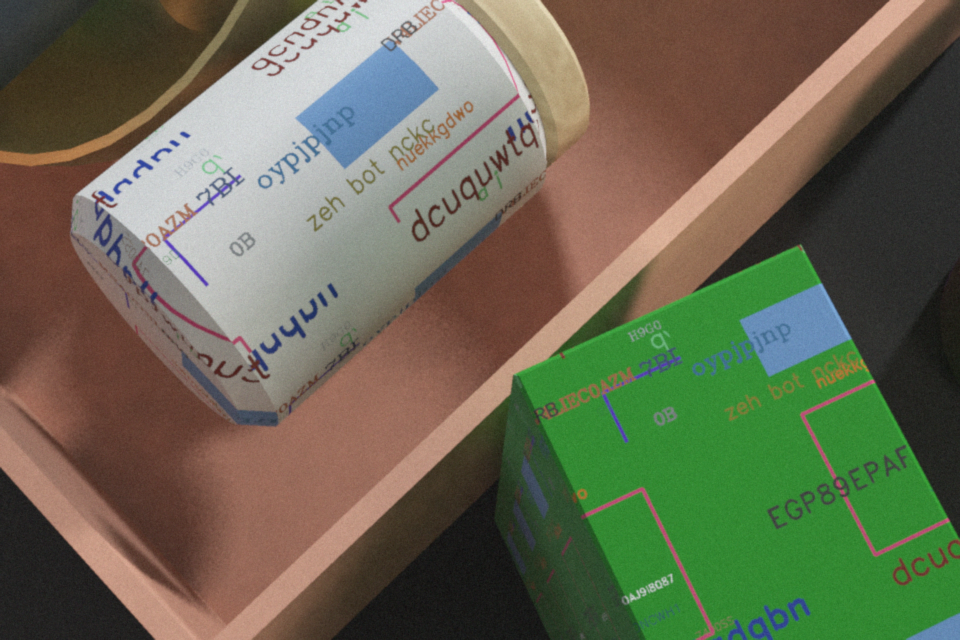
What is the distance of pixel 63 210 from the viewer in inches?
19.25

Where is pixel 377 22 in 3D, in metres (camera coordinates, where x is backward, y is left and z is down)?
(-0.357, 0.023, -0.067)

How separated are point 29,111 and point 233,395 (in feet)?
0.520

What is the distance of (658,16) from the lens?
1.664ft

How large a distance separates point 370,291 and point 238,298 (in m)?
0.032

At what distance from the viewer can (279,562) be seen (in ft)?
1.517

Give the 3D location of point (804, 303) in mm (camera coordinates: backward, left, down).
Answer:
(-283, -58, -3)

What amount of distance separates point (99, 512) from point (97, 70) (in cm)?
15.1

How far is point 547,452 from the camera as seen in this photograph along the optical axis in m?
0.280

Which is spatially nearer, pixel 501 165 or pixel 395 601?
pixel 501 165

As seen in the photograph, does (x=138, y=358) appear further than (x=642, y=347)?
Yes

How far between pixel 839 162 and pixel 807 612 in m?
0.256

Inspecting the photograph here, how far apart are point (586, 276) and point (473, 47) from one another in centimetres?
14.1

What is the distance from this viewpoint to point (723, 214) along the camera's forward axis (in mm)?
401

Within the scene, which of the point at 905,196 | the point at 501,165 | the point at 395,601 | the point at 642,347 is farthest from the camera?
the point at 905,196

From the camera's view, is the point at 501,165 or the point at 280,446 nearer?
the point at 501,165

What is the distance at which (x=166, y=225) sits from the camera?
0.336 metres

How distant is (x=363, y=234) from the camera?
34.7 centimetres

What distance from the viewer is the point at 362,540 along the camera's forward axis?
35.5 centimetres

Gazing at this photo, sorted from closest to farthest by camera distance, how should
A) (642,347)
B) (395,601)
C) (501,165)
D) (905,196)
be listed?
(642,347), (501,165), (395,601), (905,196)

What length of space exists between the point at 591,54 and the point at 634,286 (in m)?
0.148

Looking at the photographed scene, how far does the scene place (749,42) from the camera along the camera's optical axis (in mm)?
505

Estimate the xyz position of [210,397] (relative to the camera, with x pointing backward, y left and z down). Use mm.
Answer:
(-371, 63, 18)
